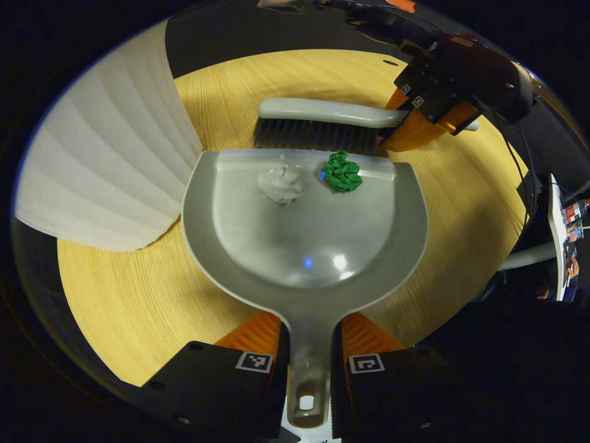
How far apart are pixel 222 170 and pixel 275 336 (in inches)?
6.36

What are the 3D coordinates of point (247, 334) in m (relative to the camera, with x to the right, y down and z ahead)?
(-0.028, 0.070, 0.089)

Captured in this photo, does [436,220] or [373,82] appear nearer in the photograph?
[436,220]

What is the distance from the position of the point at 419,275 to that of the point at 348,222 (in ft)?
0.315

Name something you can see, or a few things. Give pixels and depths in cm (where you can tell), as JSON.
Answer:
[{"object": "bench", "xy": [124, 307]}, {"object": "dustpan", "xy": [308, 246], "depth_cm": 15.7}, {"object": "broom", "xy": [318, 123]}]

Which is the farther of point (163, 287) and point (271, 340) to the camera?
point (163, 287)

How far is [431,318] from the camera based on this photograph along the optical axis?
140mm

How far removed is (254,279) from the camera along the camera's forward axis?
143mm

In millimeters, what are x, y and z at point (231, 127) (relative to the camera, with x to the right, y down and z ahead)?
(-81, -132, 206)

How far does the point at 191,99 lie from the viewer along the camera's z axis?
0.239 meters

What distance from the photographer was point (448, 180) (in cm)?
19.0

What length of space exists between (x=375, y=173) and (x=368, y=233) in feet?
0.217

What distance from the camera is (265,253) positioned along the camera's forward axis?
15.5 cm

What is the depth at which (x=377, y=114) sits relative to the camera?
13.2cm

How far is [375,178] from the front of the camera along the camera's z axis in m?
0.171

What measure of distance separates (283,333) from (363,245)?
0.103 meters

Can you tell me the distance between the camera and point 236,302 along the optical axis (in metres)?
0.153
